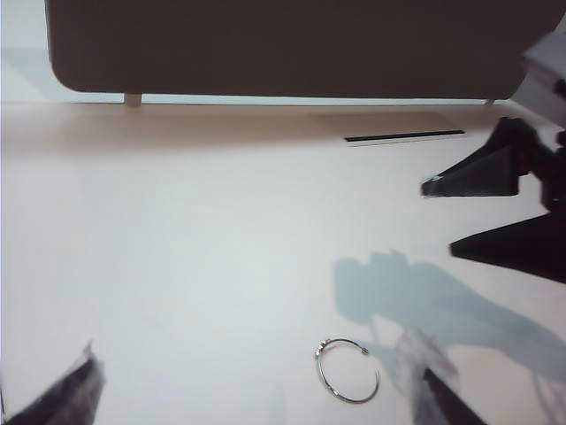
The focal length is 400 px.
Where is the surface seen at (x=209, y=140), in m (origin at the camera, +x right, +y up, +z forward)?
(-0.114, 0.102, 0.561)

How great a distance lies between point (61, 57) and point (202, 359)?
405 mm

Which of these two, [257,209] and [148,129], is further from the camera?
[148,129]

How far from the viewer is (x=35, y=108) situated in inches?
19.81

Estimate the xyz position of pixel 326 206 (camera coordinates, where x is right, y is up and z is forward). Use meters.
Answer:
(0.046, 0.009, 0.514)

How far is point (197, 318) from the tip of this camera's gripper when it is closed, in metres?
0.249

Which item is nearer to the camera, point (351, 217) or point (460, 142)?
point (351, 217)

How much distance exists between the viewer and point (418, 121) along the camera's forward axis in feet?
2.854

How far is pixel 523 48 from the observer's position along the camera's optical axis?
100.6 cm

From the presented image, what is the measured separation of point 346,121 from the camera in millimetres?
757

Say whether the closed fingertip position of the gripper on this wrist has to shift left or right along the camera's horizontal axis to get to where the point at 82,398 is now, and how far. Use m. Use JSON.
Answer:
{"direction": "left", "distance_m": 0.033}

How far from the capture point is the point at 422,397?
8.3 centimetres

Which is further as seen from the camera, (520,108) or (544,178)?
(520,108)

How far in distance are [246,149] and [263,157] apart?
0.029 metres

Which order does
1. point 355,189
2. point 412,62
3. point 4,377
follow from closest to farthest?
1. point 4,377
2. point 355,189
3. point 412,62

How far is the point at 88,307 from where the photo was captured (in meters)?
0.310

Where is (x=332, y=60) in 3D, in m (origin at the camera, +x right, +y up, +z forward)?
(0.075, 0.270, 0.710)

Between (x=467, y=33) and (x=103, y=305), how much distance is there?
877mm

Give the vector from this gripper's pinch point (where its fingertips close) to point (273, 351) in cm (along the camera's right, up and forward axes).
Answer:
(-0.4, -7.4, 23.1)

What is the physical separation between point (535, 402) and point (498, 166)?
0.220 meters

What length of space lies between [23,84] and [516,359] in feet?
2.210

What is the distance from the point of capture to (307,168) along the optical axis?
577mm

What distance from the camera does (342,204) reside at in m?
0.528

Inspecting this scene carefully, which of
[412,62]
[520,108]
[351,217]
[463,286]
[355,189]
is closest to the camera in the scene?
[463,286]

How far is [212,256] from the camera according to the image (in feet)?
1.277

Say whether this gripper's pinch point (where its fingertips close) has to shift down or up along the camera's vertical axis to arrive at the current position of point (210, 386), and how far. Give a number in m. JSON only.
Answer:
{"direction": "down", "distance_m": 0.086}

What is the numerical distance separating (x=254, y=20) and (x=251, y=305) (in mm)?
427
